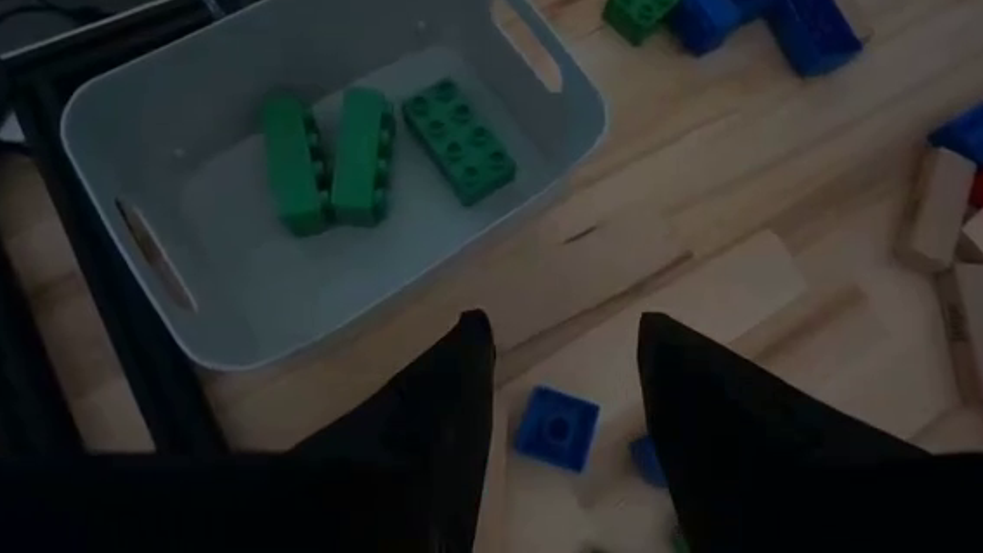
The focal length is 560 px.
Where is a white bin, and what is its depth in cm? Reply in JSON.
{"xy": [534, 94], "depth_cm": 29.0}
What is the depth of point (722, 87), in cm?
35.2
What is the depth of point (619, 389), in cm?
29.2
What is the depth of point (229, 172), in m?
0.299
